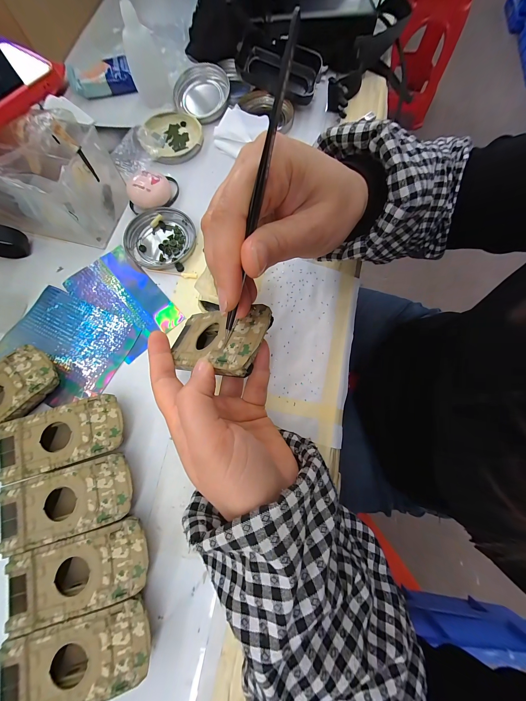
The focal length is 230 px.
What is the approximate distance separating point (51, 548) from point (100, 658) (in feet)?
0.265

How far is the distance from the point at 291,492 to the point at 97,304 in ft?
0.868

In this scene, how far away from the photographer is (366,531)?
183mm

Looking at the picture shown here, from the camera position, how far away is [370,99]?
1.067ft

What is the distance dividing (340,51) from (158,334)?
48.1 cm

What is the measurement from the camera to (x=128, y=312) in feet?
0.810

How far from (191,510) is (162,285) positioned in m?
0.217

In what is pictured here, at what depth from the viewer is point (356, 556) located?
16.0 centimetres

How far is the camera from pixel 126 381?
0.230m

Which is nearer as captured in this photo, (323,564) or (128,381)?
(323,564)

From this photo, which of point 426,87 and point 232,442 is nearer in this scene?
point 232,442

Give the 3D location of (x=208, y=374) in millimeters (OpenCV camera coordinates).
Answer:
(-32, 14, 136)

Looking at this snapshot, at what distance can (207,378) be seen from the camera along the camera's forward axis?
5.24 inches

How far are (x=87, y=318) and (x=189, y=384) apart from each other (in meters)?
0.195

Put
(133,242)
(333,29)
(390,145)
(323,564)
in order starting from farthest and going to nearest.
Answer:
(333,29) > (133,242) > (390,145) > (323,564)

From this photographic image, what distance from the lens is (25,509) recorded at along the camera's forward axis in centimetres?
18.1

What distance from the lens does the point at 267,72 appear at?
319 millimetres

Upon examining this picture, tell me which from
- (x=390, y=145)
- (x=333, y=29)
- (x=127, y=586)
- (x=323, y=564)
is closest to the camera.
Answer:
(x=323, y=564)

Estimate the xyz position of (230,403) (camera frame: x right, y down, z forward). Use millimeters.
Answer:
(-25, 41, 175)

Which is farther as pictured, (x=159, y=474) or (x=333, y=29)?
(x=333, y=29)

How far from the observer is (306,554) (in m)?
0.118

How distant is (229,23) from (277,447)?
1.874 feet

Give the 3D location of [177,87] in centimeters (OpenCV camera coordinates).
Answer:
(-12.1, -37.1, 32.5)
